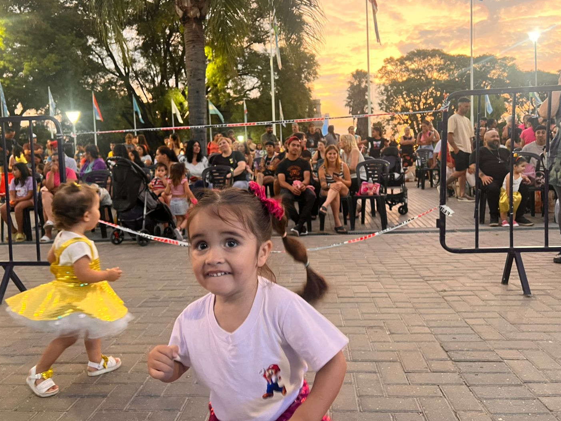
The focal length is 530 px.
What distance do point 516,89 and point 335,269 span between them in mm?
2679

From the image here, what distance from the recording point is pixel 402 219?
10355 millimetres

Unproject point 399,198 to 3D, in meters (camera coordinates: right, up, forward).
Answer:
(2.29, 0.23, 10.38)

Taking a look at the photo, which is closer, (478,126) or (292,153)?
(478,126)

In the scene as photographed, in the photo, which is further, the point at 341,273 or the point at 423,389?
the point at 341,273

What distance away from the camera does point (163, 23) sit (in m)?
28.5

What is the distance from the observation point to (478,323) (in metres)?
4.10

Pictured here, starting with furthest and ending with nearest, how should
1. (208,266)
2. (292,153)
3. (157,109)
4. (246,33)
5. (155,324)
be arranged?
(157,109)
(246,33)
(292,153)
(155,324)
(208,266)

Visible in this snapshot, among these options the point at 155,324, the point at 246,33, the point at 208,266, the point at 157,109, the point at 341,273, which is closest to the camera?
the point at 208,266

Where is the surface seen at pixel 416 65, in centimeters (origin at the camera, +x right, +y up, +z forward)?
(1573, 1684, 6202)

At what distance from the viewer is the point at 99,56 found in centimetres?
3341

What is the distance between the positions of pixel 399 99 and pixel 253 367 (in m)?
64.1

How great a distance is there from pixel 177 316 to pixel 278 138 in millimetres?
41000

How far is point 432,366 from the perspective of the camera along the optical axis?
3.31 meters

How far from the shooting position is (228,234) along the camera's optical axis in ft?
5.69

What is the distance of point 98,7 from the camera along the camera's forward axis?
12306 mm

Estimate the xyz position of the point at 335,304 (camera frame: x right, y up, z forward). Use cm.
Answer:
(49, -84, 477)

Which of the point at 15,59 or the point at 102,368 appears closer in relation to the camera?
the point at 102,368

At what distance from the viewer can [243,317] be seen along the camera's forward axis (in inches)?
70.4

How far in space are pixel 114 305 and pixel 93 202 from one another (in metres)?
0.66

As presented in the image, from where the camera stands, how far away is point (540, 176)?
9448 mm

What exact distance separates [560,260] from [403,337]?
10.8 feet

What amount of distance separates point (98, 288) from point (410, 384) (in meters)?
1.95
